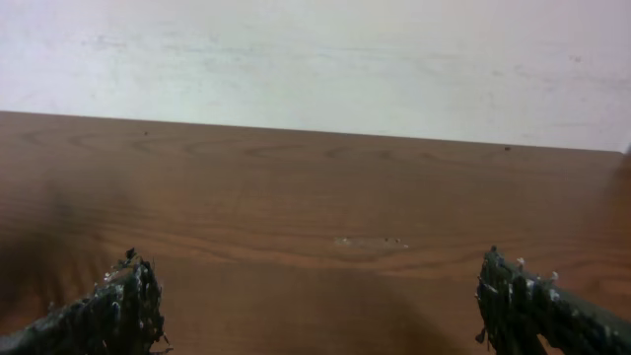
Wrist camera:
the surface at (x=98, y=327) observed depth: 6.8 cm.
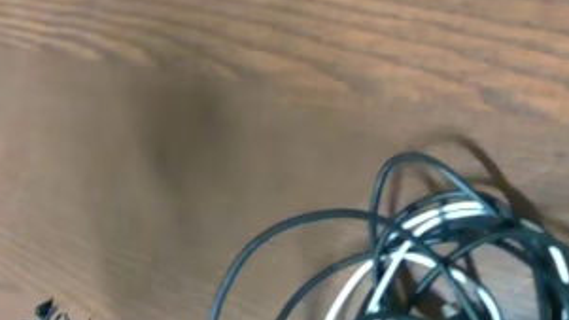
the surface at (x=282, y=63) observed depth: 39.1 cm.
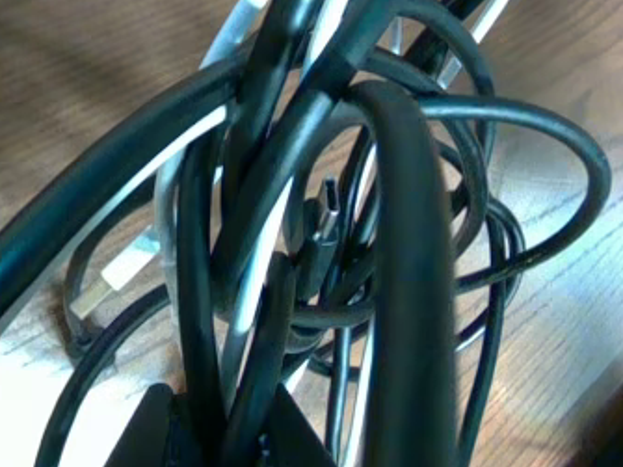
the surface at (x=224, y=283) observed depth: 8.9 cm.
